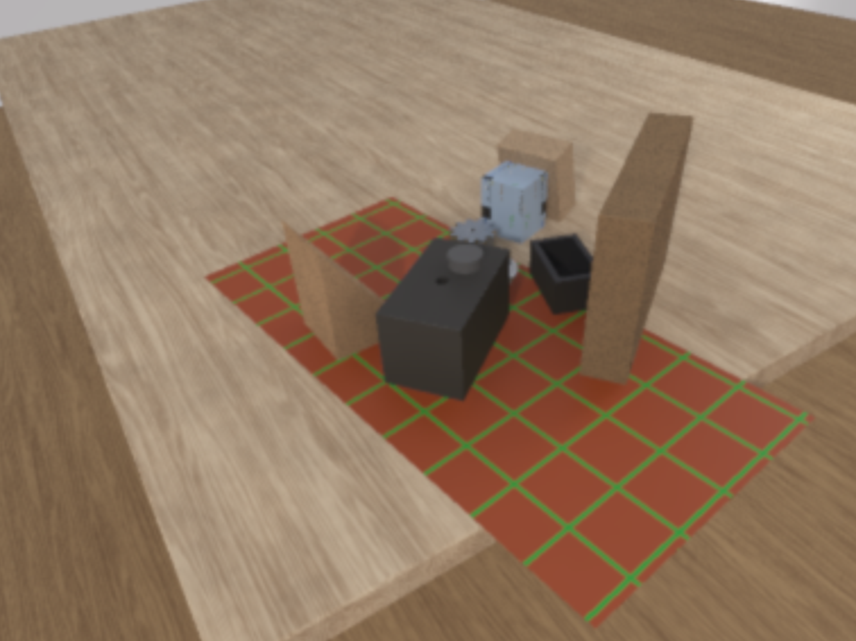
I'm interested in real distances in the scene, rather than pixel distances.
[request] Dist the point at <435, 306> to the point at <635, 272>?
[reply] Approx. 6.0 inches.
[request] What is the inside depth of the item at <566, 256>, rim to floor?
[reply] Approx. 1.2 inches.
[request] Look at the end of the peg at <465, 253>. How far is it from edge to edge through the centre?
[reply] Approx. 1.2 inches.
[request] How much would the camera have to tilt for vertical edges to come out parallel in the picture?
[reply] Approx. 37°.
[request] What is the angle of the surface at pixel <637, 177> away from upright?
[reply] Approx. 90°.
